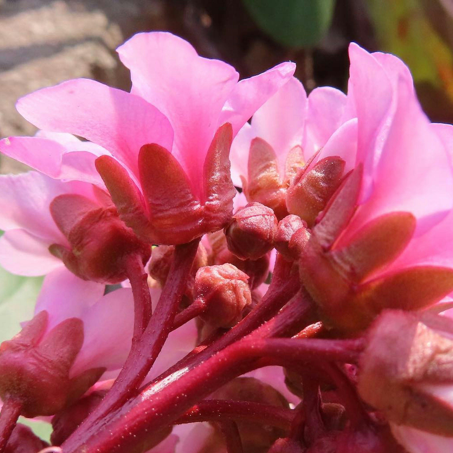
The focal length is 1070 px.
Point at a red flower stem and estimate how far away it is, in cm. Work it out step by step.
Pixel: (149, 336)
Endpoints: (85, 428), (197, 241)
Size in pixels = sqrt((197 - 85)^2 + (428 - 241)^2) = 218 px
Real size ≈ 2.8 cm
Depth = focal length * real size / size in pixels = 1070 * 2.8 / 218 = 13.7 cm
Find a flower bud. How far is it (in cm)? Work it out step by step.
Pixel: (42, 367)
Endpoints: (16, 400), (79, 319)
Size in pixels = sqrt((79 - 16)^2 + (400 - 319)^2) = 103 px
Real size ≈ 1.4 cm
Depth = focal length * real size / size in pixels = 1070 * 1.4 / 103 = 14.5 cm
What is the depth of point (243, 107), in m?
0.143
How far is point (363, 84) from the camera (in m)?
0.130
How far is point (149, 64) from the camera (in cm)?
13.8
